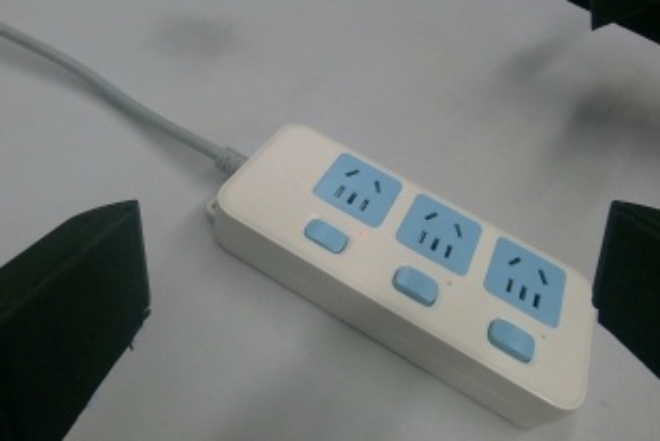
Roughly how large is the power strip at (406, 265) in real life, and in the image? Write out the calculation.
Real span ≈ 16.1 cm
Edges: (243, 168), (585, 371)
Apparent span = sqrt((585 - 243)^2 + (371 - 168)^2) = 398 px
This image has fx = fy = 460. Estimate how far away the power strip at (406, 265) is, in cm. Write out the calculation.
Depth = focal length * real span / apparent span = 460 * 16.1 / 398 = 18.6 cm
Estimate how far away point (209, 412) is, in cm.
16.4
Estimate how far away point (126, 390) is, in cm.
16.3
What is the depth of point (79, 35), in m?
0.293
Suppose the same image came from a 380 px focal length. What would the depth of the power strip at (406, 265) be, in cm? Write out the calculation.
Depth = focal length * real span / apparent span = 380 * 16.1 / 398 = 15.4 cm
